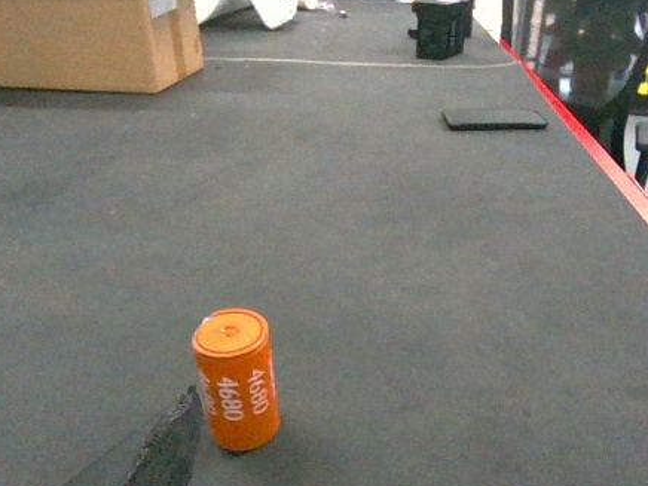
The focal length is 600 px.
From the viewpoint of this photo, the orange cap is 343 mm away.
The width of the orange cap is 43 mm.
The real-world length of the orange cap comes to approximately 91 mm.
